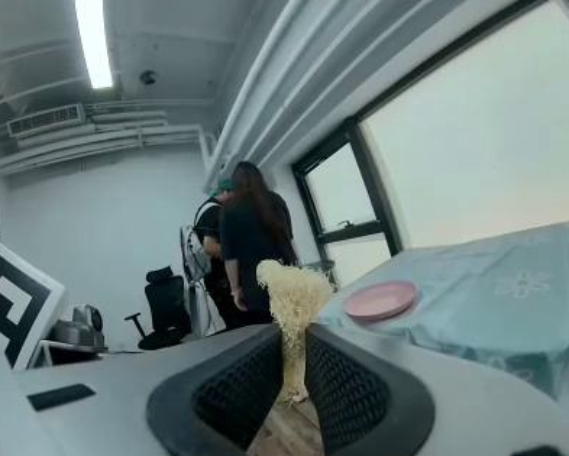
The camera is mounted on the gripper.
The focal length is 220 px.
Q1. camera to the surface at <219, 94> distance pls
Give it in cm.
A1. About 268.1 centimetres.

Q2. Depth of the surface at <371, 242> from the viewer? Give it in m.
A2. About 1.755 metres.

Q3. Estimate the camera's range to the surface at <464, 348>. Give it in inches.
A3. About 12.8 inches.

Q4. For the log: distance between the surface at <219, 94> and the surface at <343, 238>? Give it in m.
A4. About 2.533 metres.

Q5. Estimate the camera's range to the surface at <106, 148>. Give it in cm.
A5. About 202.3 centimetres.

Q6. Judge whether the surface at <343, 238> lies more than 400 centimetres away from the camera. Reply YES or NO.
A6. NO.

